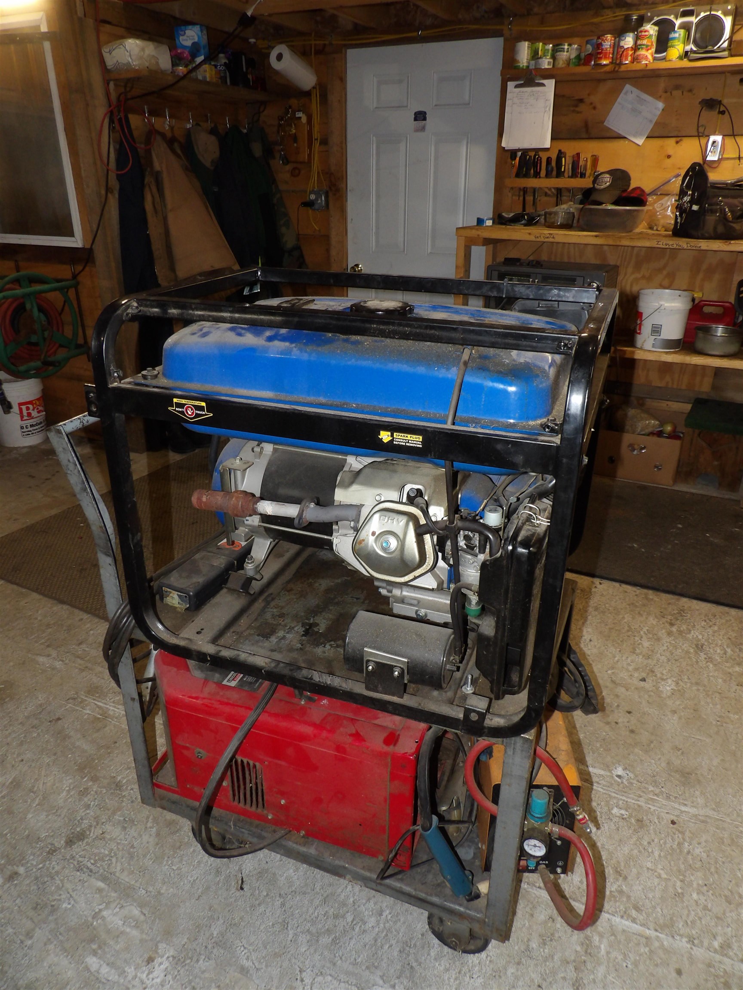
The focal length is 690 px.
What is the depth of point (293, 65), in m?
3.631
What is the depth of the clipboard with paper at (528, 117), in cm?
316.1
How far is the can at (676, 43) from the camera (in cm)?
286.3
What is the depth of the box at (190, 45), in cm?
326.8
